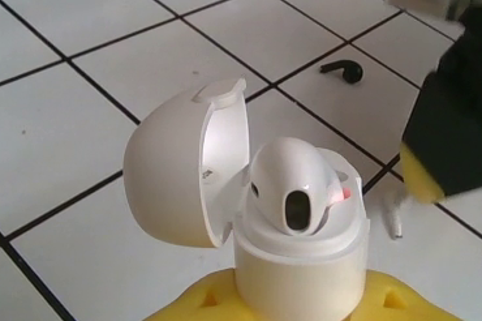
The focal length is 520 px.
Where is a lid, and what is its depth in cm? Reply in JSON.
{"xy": [188, 152], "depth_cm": 7.6}
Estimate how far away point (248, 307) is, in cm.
7.5
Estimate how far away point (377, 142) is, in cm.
35.1
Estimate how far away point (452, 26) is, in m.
0.502
